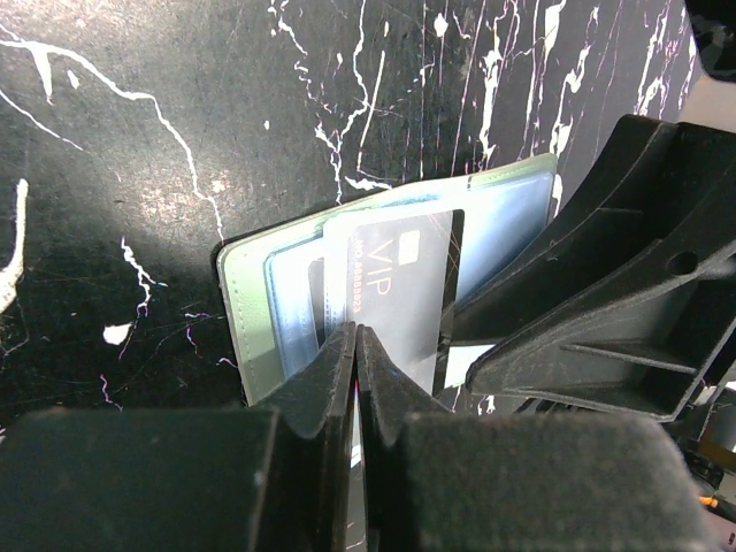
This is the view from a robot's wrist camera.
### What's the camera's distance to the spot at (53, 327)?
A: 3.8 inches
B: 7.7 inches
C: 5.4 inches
A: 3.8 inches

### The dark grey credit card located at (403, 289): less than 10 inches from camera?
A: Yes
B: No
A: Yes

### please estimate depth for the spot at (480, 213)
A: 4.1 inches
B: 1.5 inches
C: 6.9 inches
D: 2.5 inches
C: 6.9 inches

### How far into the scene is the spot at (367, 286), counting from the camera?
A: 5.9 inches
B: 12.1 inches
A: 5.9 inches

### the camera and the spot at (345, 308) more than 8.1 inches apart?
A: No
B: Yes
A: No

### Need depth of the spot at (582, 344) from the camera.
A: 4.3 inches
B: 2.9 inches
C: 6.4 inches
C: 6.4 inches

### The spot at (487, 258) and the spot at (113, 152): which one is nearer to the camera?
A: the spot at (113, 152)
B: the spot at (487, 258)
A: the spot at (113, 152)

